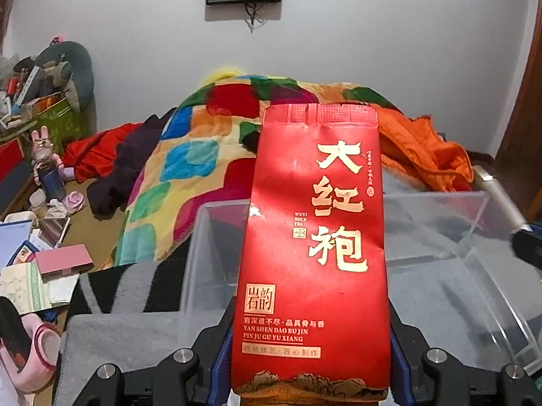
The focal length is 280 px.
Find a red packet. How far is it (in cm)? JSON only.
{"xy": [312, 336], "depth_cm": 8.5}
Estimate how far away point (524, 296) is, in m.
0.216
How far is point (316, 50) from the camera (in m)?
1.365
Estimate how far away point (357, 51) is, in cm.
140.2
